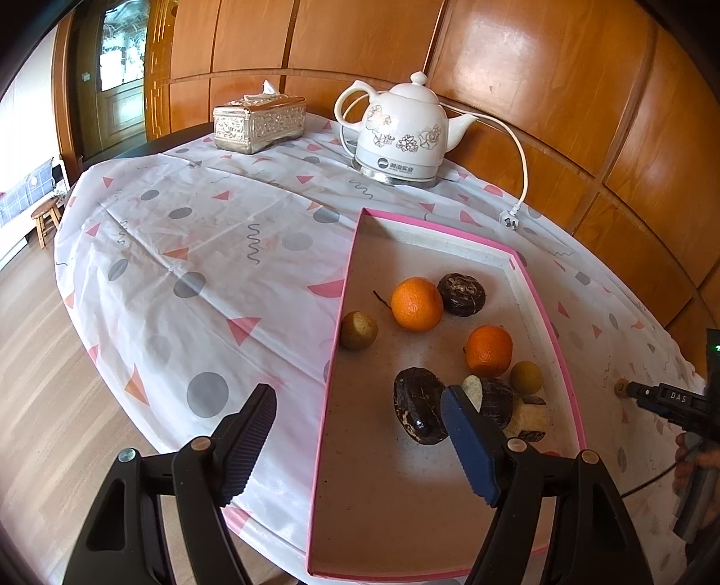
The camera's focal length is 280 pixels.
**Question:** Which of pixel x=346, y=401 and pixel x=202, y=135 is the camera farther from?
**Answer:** Pixel x=202, y=135.

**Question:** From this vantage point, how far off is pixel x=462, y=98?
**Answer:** 37.5 cm.

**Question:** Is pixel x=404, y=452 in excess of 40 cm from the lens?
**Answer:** No.

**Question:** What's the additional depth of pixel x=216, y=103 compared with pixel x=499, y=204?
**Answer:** 20.9 cm.

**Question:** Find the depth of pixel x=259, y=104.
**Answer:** 37.4 cm.

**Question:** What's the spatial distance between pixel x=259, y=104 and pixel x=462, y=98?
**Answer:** 37.8 cm.

